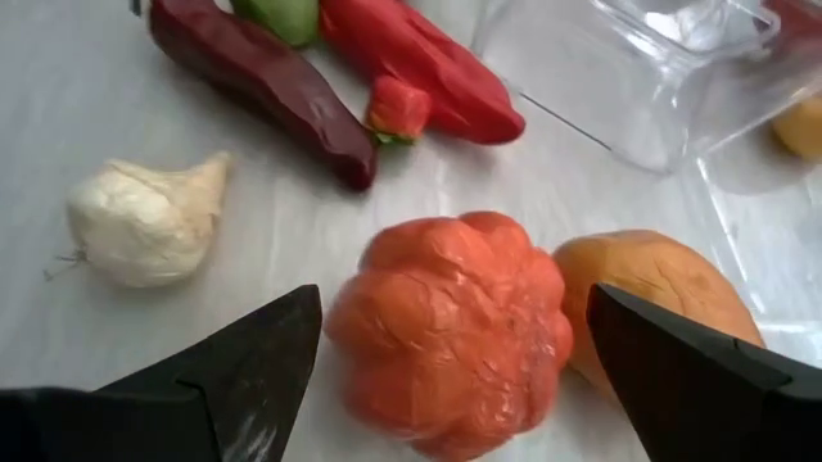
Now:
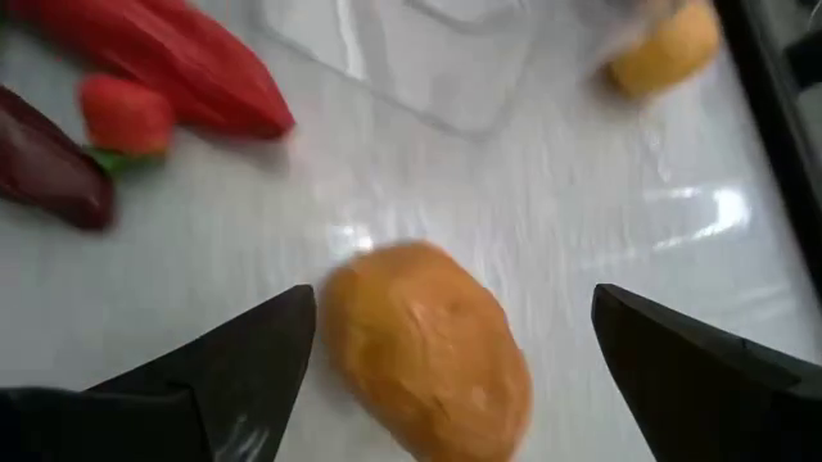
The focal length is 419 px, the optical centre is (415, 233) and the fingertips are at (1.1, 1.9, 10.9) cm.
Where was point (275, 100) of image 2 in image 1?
[512, 111]
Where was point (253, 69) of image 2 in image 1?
[496, 87]
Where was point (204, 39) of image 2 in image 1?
[459, 62]
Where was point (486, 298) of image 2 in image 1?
[721, 280]
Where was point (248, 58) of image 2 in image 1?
[492, 79]
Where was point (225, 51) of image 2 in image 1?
[475, 73]
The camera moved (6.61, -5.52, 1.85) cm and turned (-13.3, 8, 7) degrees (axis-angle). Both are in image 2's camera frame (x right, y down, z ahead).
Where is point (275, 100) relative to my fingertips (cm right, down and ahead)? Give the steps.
In image 1: (512, 111)
Lens distortion: small
Corrected for the turn = (512, 111) rotated by (13.3, -8, -7) degrees = (436, -9)
Shift in x = 436 − 275 = 161 px
Pixels from centre = 436 − 415 = 21 px
Depth = (focal length × move right − pixels from centre × move ahead) / shift = (419 × 6.61 − 21 × 1.85) / 161 = (2769.59 − 38.85) / 161 = 2730.74 / 161 = 17.0 cm
Right of the camera = (x − centre x) × depth / focal length = (275 − 415) × 17.0 / 419 = -5.7 cm
Down from the camera = (y − centre y) × depth / focal length = (100 − 233) × 17.0 / 419 = -5.4 cm
From the fingertips = (right, down, depth) − fingertips = (-5.7, -5.4, 17.0) − (1.1, 1.9, 10.9) = (-6.8, -7.3, 6.1) cm
Would closing now pinch that exact spot? no
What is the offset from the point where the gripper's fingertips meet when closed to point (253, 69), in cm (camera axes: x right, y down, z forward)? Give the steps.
In image 1: (496, 87)
Lens distortion: small
Corrected for the turn = (496, 87) rotated by (13.3, -8, -7) degrees = (416, -37)
Shift in x = 416 − 253 = 163 px
Pixels from centre = 416 − 415 = 1 px
Depth = (focal length × move right − pixels from centre × move ahead) / shift = (419 × 6.61 − 1 × 1.85) / 163 = (2769.59 − 1.85) / 163 = 2767.74 / 163 = 17.0 cm
Right of the camera = (x − centre x) × depth / focal length = (253 − 415) × 17.0 / 419 = -6.6 cm
Down from the camera = (y − centre y) × depth / focal length = (69 − 233) × 17.0 / 419 = -6.7 cm
From the fingertips = (right, down, depth) − fingertips = (-6.6, -6.7, 17.0) − (1.1, 1.9, 10.9) = (-7.7, -8.6, 6.1) cm
Would closing now pinch that exact spot? no
